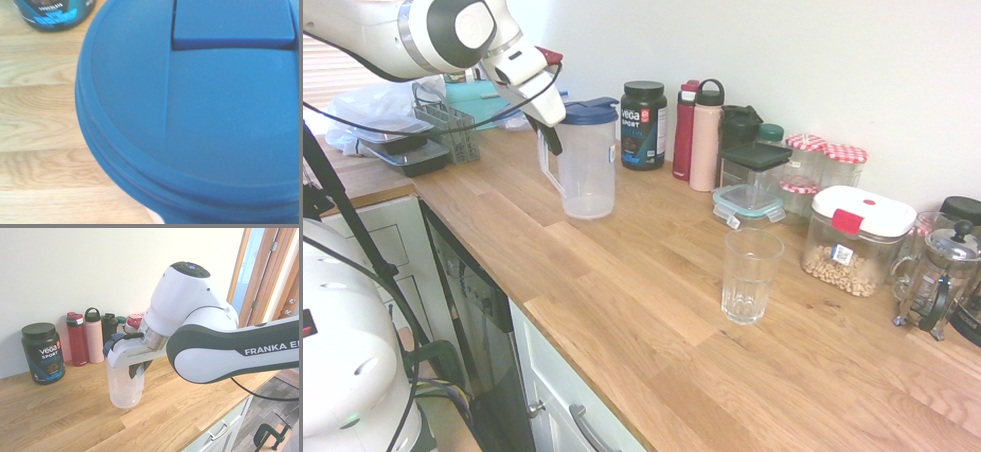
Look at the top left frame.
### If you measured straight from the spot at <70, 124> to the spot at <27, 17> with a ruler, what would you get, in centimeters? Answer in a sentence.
The vector from the spot at <70, 124> to the spot at <27, 17> has a length of 18.5 centimeters.

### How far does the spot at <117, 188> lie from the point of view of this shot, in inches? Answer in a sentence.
Measured from the camera, the spot at <117, 188> is 12.9 inches away.

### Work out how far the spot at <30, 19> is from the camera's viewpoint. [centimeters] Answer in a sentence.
The camera is separated from the spot at <30, 19> by 43.1 centimeters.

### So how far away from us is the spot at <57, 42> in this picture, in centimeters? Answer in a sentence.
Along the camera's viewing axis, the spot at <57, 42> is 44.4 centimeters out.

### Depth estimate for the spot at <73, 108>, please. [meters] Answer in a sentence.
The distance from the camera to the spot at <73, 108> is 0.384 meters.

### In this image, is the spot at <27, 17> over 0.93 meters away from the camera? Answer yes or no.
no

